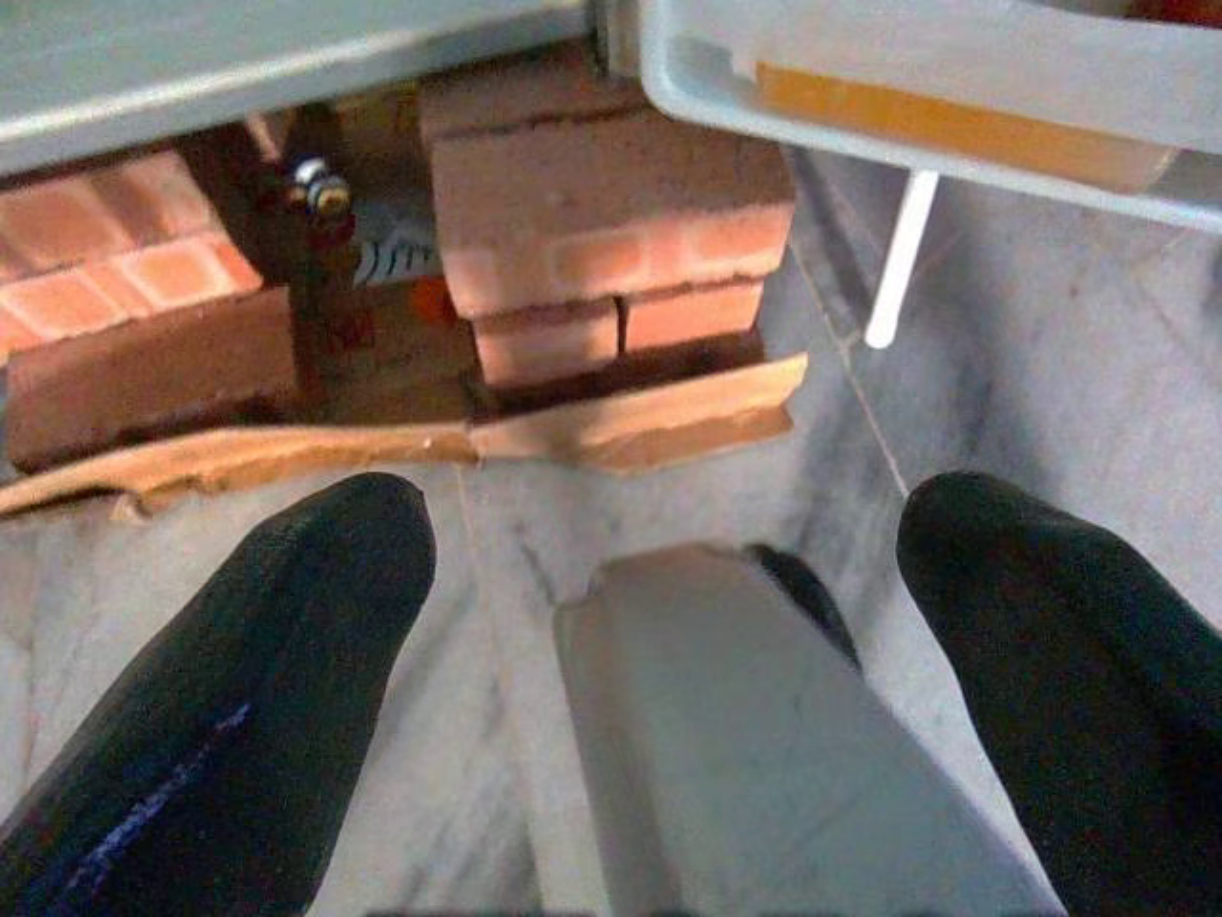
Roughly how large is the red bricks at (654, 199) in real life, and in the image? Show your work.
Physical size ≈ 20.4 cm
Edge pixels: (438, 231), (790, 180)
Apparent size = √((790 - 438)² + (231 - 180)²) = 356 px
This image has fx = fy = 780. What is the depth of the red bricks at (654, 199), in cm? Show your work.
Depth = focal length × physical size / apparent size = 780 × 20.4 / 356 = 44.7 cm
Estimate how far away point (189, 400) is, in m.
0.546
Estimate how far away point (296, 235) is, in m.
0.663
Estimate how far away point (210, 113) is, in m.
0.433
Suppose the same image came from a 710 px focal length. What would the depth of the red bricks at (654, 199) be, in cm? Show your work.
Depth = focal length × physical size / apparent size = 710 × 20.4 / 356 = 40.7 cm
